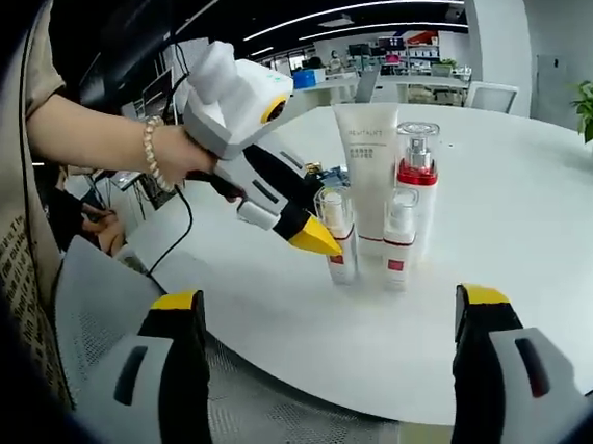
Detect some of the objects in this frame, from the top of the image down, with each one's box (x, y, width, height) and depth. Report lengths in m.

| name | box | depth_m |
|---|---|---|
| blue box | [292, 70, 24, 19] | 2.537 |
| gray mesh chair | [355, 71, 25, 32] | 1.971 |
| gray mesh chair | [464, 81, 55, 33] | 0.864 |
| white cosmetic tube | [334, 103, 63, 153] | 0.192 |
| beaded bracelet | [143, 116, 31, 76] | 0.140 |
| red and white bottle | [396, 122, 44, 138] | 0.183 |
| small white bottle | [314, 186, 44, 99] | 0.181 |
| small white bottle | [383, 188, 35, 103] | 0.171 |

